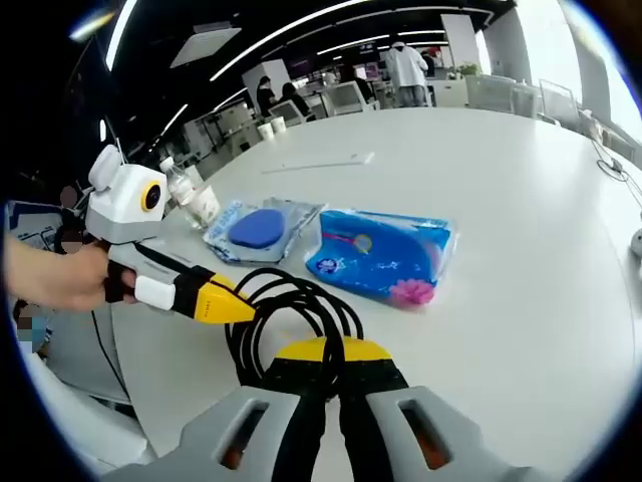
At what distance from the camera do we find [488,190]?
23.1cm

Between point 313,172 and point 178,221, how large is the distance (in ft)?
1.490

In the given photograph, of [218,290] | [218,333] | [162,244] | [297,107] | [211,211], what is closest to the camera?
[218,290]

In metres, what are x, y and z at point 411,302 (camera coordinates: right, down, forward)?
(0.067, 0.049, 0.164)

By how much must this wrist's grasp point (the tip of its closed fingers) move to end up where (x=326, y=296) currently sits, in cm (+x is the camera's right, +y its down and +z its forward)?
(-1.5, -1.6, 3.1)

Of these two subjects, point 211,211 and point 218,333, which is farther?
point 211,211

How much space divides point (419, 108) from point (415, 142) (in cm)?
43.5

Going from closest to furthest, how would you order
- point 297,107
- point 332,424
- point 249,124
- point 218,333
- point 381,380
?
point 381,380
point 332,424
point 218,333
point 297,107
point 249,124

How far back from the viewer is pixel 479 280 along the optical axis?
15.3 centimetres

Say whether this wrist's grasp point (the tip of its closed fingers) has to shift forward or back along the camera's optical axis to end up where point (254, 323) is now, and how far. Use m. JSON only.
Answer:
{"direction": "forward", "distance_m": 0.028}

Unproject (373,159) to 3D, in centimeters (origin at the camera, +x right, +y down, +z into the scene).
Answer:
(8.2, -16.7, 38.7)

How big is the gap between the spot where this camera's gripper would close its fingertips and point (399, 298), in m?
0.054

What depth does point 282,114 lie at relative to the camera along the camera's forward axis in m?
2.549

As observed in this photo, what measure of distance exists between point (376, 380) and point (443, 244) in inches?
4.94

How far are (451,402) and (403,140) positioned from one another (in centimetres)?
49.2

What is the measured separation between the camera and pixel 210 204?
1.128ft

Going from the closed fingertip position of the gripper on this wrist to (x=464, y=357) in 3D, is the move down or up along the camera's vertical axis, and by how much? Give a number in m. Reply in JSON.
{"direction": "down", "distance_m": 0.027}

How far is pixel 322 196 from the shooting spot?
0.334 metres

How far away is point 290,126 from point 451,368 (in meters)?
3.200

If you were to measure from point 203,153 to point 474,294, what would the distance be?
5.650m

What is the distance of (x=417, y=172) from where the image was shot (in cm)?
30.9

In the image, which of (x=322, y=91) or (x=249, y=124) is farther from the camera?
(x=249, y=124)

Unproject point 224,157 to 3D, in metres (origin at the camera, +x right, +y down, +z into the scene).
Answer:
(-2.583, -2.102, 4.316)

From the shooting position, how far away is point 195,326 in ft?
0.685

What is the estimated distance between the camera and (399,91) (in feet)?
6.602

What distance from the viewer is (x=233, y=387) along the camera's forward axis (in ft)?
0.475

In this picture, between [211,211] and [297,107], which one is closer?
[211,211]
